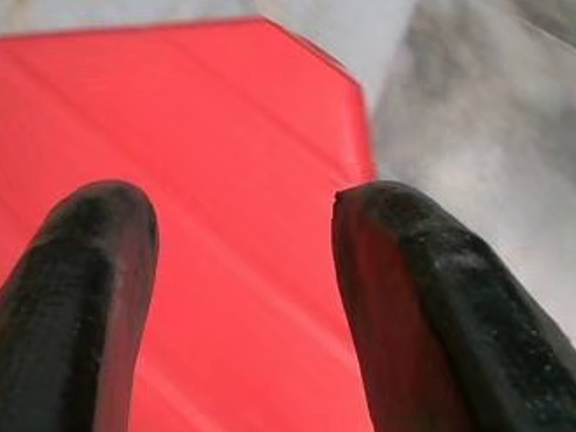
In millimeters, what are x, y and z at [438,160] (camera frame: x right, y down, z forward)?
(155, -60, 749)

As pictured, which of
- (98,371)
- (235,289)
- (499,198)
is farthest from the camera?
(499,198)

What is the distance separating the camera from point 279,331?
0.26 metres

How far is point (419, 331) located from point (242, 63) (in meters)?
0.23

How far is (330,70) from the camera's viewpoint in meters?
0.29

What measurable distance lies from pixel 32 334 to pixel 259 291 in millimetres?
206

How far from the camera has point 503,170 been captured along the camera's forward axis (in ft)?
2.46

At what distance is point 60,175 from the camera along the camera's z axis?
0.27 m

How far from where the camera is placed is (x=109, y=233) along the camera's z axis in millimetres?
76

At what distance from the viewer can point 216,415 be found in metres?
0.25

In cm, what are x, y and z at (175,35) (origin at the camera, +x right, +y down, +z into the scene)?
(-4.8, -7.8, 29.3)

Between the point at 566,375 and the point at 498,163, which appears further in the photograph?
the point at 498,163

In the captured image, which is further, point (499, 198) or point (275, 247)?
point (499, 198)

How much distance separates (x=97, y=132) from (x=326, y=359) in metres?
0.13

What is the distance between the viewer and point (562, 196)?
74.9 centimetres

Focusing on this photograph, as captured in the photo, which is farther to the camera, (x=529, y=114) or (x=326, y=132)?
(x=529, y=114)

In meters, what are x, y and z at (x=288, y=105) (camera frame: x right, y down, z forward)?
(-0.001, -0.046, 0.288)

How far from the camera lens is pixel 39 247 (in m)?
0.07

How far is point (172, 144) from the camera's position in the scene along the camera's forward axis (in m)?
0.28

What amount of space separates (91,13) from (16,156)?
0.55 meters

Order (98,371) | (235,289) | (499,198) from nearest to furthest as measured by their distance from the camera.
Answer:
1. (98,371)
2. (235,289)
3. (499,198)

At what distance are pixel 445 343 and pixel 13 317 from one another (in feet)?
0.13
